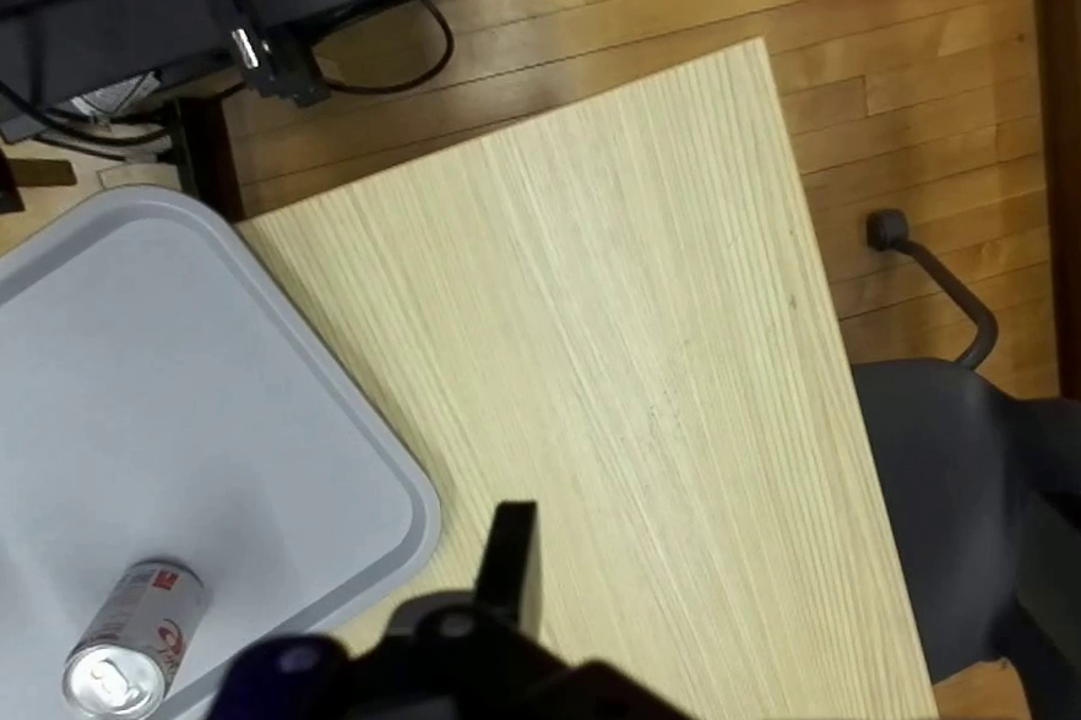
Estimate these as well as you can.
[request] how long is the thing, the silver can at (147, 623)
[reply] approx. 10.5 centimeters
